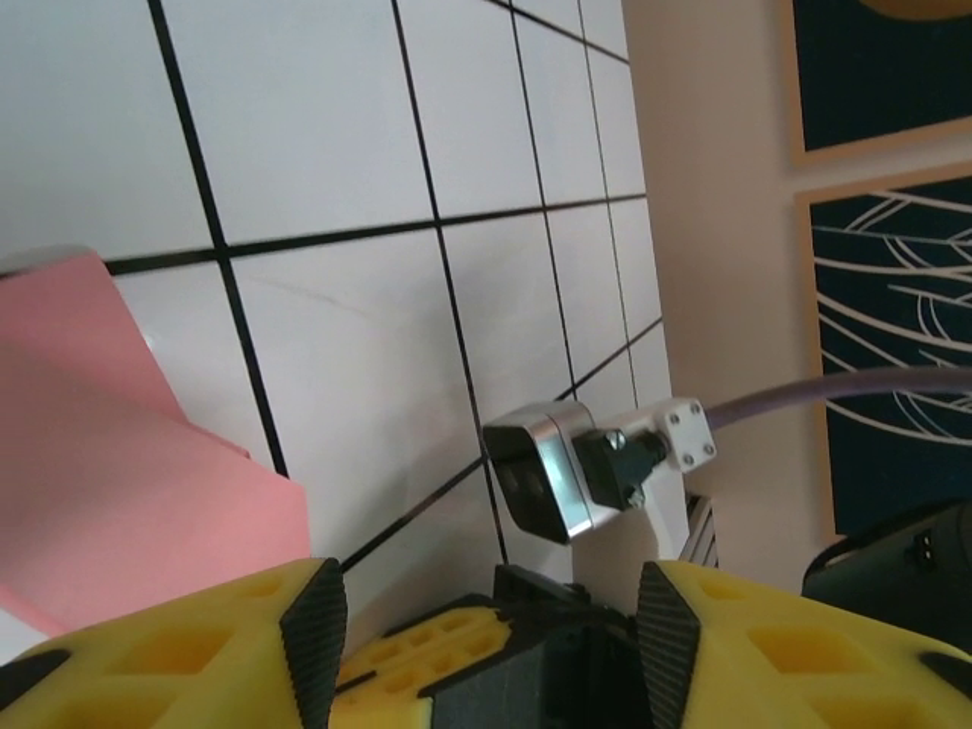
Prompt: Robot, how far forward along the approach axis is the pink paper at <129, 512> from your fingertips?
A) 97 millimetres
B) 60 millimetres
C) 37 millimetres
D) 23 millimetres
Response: C

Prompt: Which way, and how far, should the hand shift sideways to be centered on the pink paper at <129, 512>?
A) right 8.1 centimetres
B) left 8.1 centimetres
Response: B

